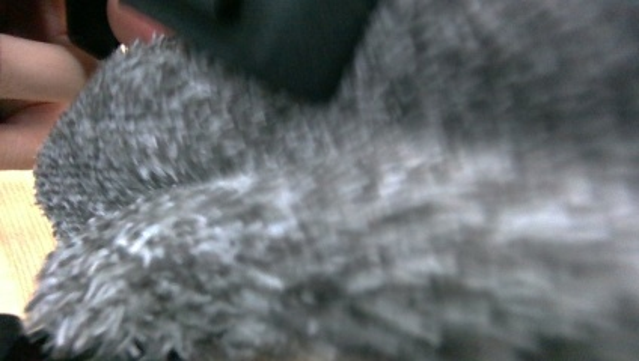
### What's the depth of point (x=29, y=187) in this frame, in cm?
20.9 centimetres.

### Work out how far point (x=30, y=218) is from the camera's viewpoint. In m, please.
0.194 metres.

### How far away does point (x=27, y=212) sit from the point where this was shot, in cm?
19.7 centimetres.

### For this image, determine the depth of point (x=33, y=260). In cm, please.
17.7 centimetres.

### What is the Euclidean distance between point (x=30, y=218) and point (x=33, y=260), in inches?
1.2 inches.

